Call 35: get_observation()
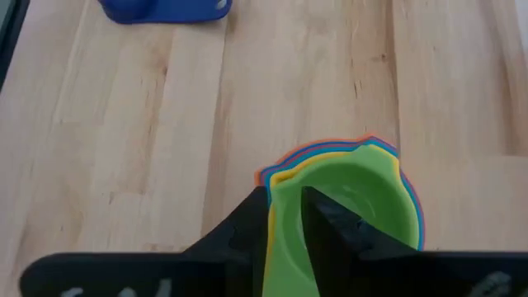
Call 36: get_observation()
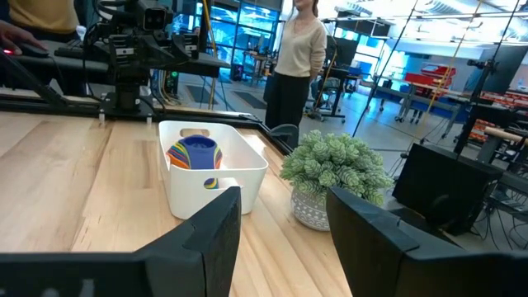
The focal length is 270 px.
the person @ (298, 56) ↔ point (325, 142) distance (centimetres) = 166.8
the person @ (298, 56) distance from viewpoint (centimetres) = 190.3
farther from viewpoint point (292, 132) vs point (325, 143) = point (292, 132)
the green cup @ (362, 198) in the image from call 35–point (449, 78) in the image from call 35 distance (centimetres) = 13.8
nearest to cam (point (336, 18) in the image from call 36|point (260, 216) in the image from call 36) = point (260, 216) in the image from call 36
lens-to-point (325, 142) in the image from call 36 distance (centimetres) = 37.8
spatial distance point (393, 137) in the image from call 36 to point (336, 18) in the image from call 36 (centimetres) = 229.3
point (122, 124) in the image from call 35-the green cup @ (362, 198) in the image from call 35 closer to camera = green cup @ (362, 198) in the image from call 35
